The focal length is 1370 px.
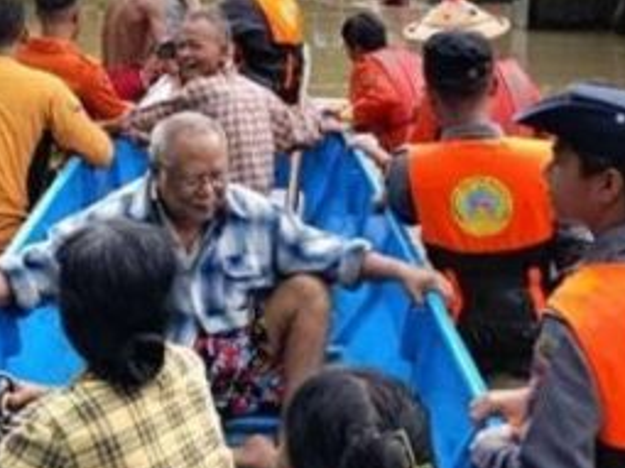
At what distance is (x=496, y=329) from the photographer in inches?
175

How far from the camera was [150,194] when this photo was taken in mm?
3756

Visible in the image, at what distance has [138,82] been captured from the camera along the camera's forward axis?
7.21 meters

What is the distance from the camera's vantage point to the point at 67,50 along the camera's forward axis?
5.86 metres

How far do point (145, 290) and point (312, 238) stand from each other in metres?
1.62

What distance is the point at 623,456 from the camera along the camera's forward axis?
2653mm

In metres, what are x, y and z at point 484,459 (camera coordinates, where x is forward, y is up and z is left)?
(2.75, -0.45, -0.35)

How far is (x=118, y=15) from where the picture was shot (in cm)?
732

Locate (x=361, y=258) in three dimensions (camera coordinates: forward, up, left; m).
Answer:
(3.87, -0.07, -0.14)

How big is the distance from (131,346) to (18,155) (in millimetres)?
2908

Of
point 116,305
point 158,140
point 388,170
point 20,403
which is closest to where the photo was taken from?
point 116,305

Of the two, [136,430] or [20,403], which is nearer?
[136,430]

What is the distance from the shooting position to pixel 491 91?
442 cm

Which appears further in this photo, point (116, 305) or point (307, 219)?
point (307, 219)

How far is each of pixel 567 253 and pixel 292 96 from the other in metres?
2.84

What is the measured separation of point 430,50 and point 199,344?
1188 mm

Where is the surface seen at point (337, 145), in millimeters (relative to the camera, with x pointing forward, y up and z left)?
(6333, 410, -114)

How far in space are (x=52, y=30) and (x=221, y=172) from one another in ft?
8.21

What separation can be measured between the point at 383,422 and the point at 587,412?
0.96 meters

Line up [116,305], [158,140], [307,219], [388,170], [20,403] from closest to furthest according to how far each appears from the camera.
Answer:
[116,305]
[20,403]
[158,140]
[388,170]
[307,219]

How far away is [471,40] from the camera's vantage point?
14.0 feet

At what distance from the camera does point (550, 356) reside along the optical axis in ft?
8.56

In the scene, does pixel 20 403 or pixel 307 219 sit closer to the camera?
pixel 20 403
